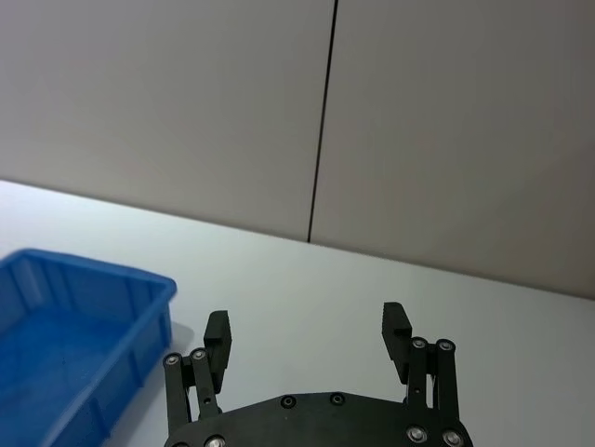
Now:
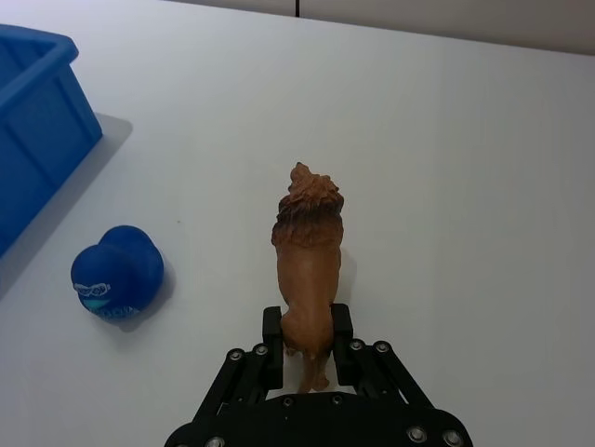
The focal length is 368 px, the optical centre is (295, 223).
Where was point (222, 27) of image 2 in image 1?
[255, 249]
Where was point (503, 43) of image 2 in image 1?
[457, 272]
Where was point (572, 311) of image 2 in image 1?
out of view
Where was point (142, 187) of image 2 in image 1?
hidden
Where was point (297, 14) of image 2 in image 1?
[308, 240]
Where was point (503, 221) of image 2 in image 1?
[475, 426]
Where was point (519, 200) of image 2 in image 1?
[484, 408]
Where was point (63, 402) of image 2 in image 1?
out of view
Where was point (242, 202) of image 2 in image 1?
hidden
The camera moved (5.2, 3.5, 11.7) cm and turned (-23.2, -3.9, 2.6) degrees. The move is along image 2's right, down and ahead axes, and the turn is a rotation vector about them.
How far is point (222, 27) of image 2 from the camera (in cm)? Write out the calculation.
In image 1: (255, 249)
Lens distortion: small
Corrected for the turn = (255, 249) rotated by (23.2, 3.9, -2.6) degrees = (277, 97)
Disparity in y = 97 - 27 = 70 px
Pixels from centre = 97 - 223 = -126 px
Depth = (focal length · move down - pixels from centre · move ahead) / disparity = (368 · 3.5 - (-126) · 11.7) / 70 = (1288 - (-1474.2)) / 70 = 2762.2 / 70 = 39.5 cm
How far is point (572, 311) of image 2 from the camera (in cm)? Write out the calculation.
In image 1: out of view, so can't triangulate
Estimated depth ≈ 20.2 cm
